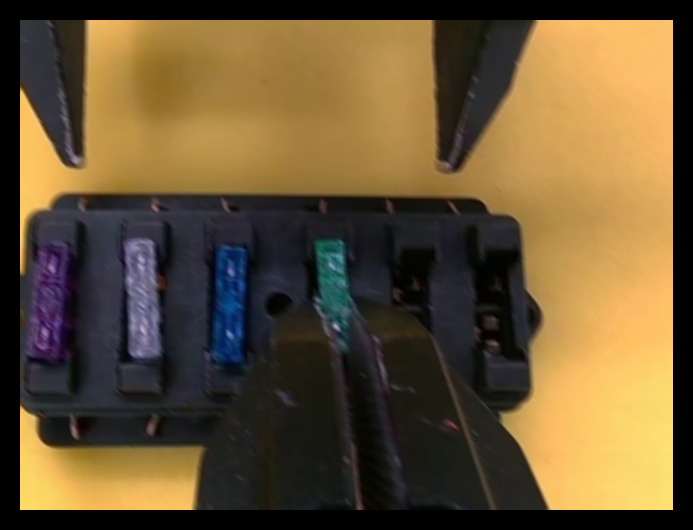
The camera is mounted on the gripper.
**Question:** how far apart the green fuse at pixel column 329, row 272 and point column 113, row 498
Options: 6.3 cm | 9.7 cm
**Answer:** 6.3 cm

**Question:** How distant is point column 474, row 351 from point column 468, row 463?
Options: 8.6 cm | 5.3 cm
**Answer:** 5.3 cm

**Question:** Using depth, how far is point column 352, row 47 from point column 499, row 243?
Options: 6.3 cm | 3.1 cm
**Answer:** 6.3 cm

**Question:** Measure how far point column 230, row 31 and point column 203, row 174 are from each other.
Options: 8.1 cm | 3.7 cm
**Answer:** 3.7 cm

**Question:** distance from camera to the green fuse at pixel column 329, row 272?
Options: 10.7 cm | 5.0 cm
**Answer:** 10.7 cm

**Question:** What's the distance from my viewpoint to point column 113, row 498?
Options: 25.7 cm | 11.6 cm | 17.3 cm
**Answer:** 11.6 cm

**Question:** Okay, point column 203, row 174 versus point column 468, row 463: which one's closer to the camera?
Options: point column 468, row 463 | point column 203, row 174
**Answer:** point column 468, row 463

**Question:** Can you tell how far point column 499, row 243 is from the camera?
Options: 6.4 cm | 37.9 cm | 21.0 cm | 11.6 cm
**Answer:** 11.6 cm

